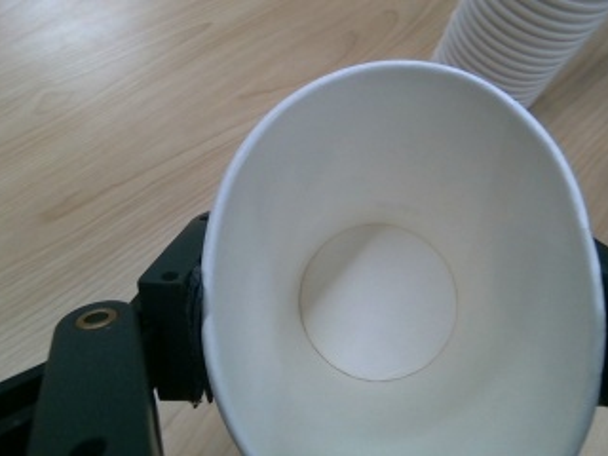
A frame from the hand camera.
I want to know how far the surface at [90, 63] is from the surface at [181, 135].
Approximately 7.0 cm.

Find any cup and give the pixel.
[405, 285]

